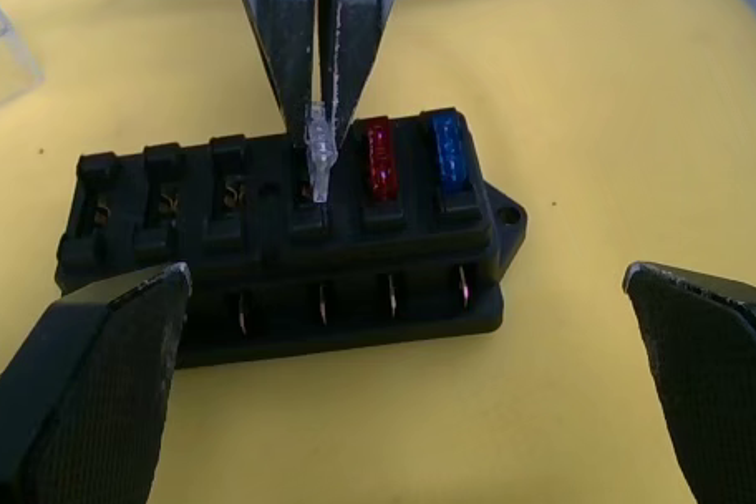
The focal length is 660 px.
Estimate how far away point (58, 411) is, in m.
0.061
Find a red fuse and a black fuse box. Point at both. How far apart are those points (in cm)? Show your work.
Red fuse: pixel (377, 130), depth ≈ 14.1 cm
Black fuse box: pixel (297, 276), depth ≈ 13.2 cm
Offset across the image ≈ 3.5 cm
Depth offset = 14.1 - 13.2 = 0.9 cm
Distance = sqrt(offset across the image^2 + depth offset^2) = sqrt(3.5^2 + 0.9^2) = 3.6 cm
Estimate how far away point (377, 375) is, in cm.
14.1
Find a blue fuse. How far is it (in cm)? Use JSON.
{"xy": [443, 121], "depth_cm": 14.1}
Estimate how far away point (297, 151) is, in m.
0.144
